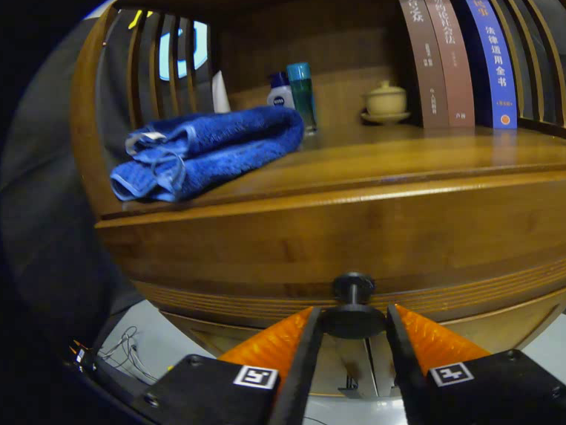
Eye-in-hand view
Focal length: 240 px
pixel x=230, y=59 z distance from camera	42.4 cm
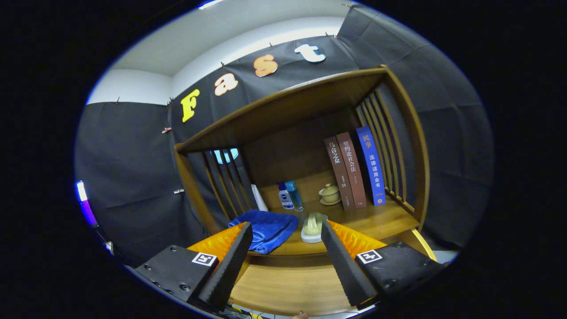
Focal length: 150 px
the countertop at x=376, y=221 z distance from camera	29.6 cm
